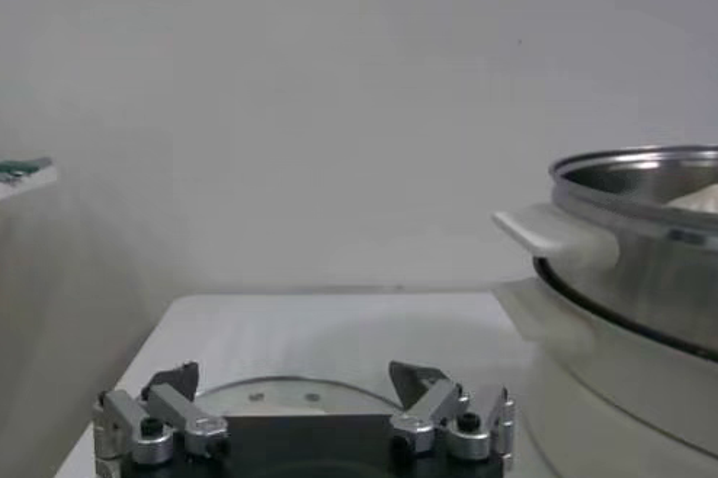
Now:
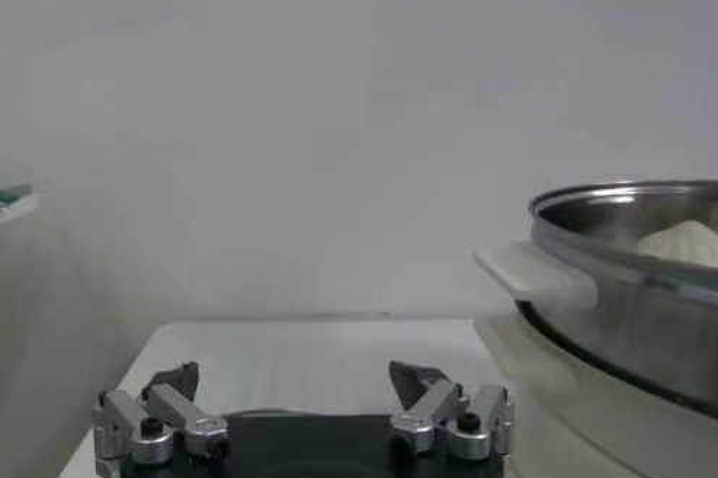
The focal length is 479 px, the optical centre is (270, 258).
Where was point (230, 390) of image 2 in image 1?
[242, 363]
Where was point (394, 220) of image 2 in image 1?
[411, 192]
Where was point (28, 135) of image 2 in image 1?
[46, 109]
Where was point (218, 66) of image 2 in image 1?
[235, 36]
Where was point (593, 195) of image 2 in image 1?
[617, 161]
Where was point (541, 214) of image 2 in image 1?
[563, 176]
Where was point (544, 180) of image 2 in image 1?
[565, 152]
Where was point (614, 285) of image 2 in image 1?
[636, 241]
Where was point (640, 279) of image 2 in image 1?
[664, 233]
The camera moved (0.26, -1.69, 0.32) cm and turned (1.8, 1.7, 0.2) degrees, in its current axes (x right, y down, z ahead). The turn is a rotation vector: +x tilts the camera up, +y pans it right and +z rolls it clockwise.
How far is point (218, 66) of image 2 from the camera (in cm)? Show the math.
In image 1: (235, 36)
Lens distortion: small
Without the rotation = (235, 36) rotated by (-1.8, -1.7, -0.2) degrees = (221, 54)
Shift in y = 54 - 66 = -12 px
Pixels from centre = 54 - 258 = -204 px
Depth = (focal length · move down - pixels from centre · move ahead) / shift = (479 · (-1.69) - (-204) · 0.32) / (-12) = (-809.51 - (-65.28)) / (-12) = -744.23 / (-12) = 62.0 cm
